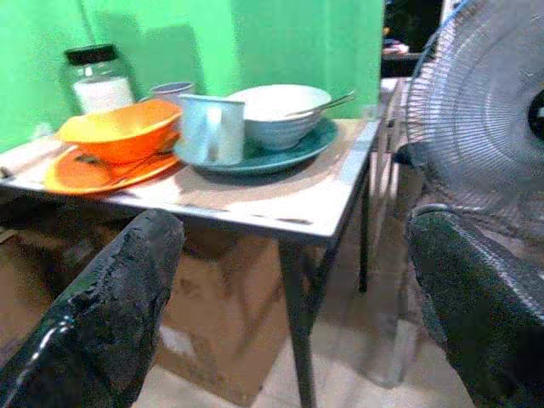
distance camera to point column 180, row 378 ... 34.3 inches
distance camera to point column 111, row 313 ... 2.5 inches
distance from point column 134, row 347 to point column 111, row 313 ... 0.4 inches
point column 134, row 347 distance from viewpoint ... 2.7 inches
